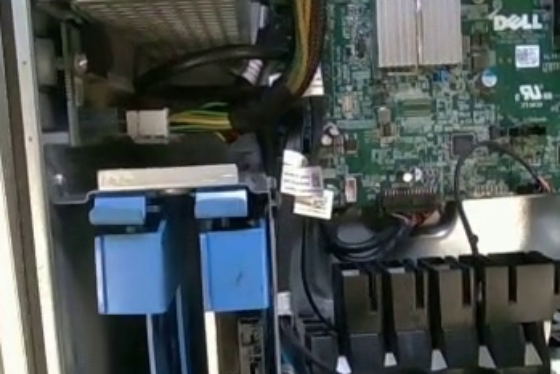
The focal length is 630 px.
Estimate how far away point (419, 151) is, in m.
0.342
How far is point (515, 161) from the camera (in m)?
0.344
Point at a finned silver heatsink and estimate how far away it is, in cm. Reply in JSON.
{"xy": [419, 10], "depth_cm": 32.4}
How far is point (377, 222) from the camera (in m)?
0.352
